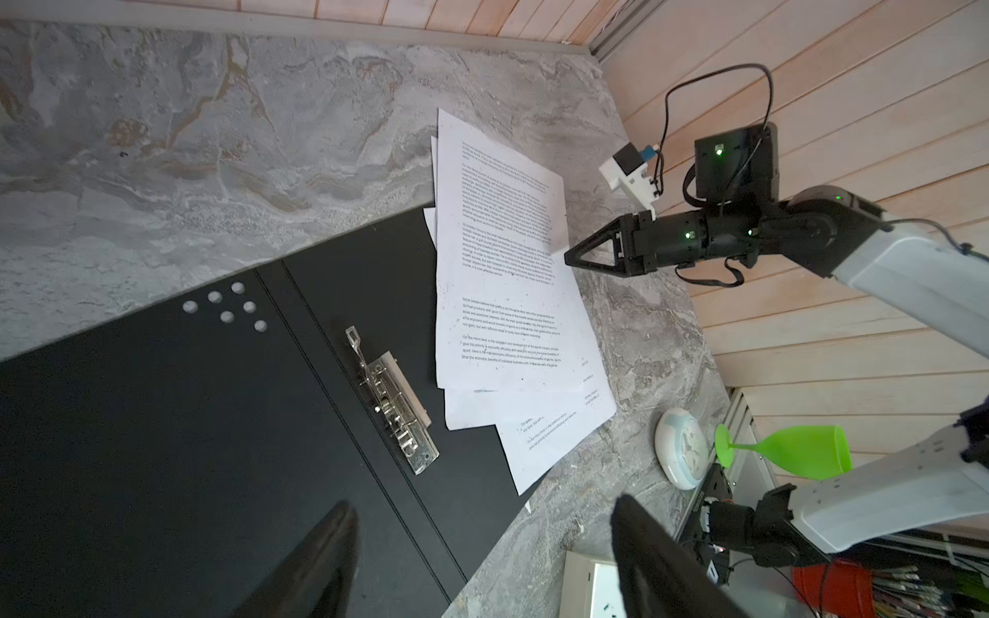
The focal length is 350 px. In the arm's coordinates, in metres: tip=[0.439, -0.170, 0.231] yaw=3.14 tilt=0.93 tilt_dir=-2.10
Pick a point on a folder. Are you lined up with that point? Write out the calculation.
Folder: at (193, 428)
Going straight down, the gripper lands at: (322, 464)
Offset right in the image ≈ -0.082 m
Offset up in the image ≈ 0.025 m
Image right, in the arm's axes = (cos(yaw), sin(yaw)) = (cos(3.14), sin(3.14)) = (-1.000, 0.002)
Image up, in the arm's axes = (-sin(yaw), cos(yaw)) = (-0.002, -1.000)
Move = offset right × image right + offset up × image up = -0.082 × (-1.000, 0.002) + 0.025 × (-0.002, -1.000) = (0.082, -0.025) m
Goal = tip + move = (0.439, -0.170) + (0.082, -0.025) = (0.521, -0.195) m
Length of the move = √(0.082² + (-0.025)²) = 0.086 m
Lined up (within 0.02 m)? 0.086 ≥ 0.02, so no
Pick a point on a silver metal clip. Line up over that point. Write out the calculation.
Silver metal clip: at (396, 402)
Going straight down, the gripper lands at: (322, 464)
Offset right in the image ≈ 0.051 m
Offset up in the image ≈ 0.044 m
Image right, in the arm's axes = (cos(yaw), sin(yaw)) = (cos(3.14), sin(3.14)) = (-1.000, 0.002)
Image up, in the arm's axes = (-sin(yaw), cos(yaw)) = (-0.002, -1.000)
Move = offset right × image right + offset up × image up = 0.051 × (-1.000, 0.002) + 0.044 × (-0.002, -1.000) = (-0.051, -0.044) m
Goal = tip + move = (0.439, -0.170) + (-0.051, -0.044) = (0.388, -0.214) m
Length of the move = √((-0.051)² + (-0.044)²) = 0.067 m
Lined up to begin with (within 0.02 m)? 0.067 ≥ 0.02, so no
